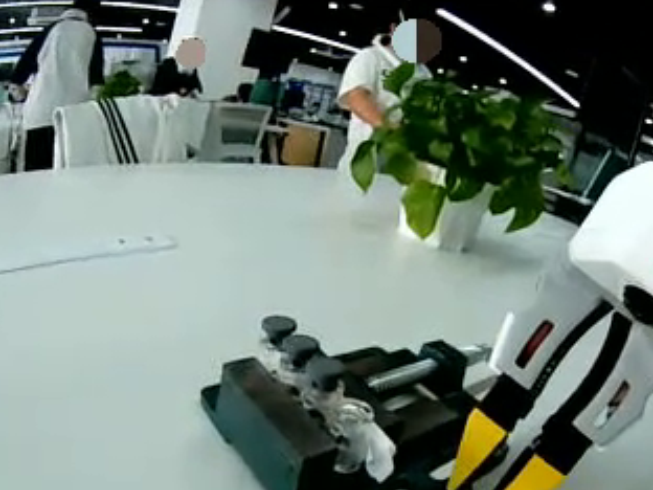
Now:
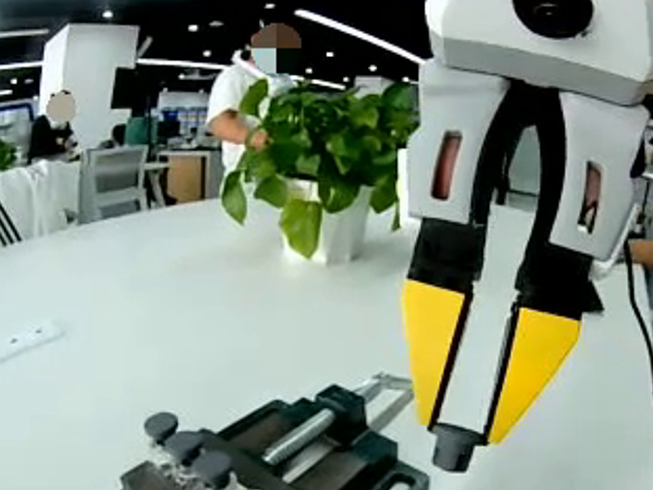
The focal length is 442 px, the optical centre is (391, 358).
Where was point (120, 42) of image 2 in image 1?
[258, 5]
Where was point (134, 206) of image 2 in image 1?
[249, 161]
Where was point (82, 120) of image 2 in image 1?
[210, 70]
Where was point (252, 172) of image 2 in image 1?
[383, 146]
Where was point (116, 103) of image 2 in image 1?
[246, 61]
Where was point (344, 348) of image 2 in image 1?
[445, 322]
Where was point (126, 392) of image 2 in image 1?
[225, 309]
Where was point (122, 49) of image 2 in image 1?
[260, 12]
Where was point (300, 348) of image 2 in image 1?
[404, 312]
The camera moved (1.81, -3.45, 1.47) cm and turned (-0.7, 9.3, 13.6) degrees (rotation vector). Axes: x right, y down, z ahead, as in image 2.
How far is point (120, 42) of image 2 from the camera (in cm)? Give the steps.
Match in image 1: (258, 5)
Lens distortion: too large to triangulate
Depth ~ 291.9 cm
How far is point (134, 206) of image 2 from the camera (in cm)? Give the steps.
Match in image 1: (249, 161)
Lens distortion: too large to triangulate
Depth ~ 226.1 cm
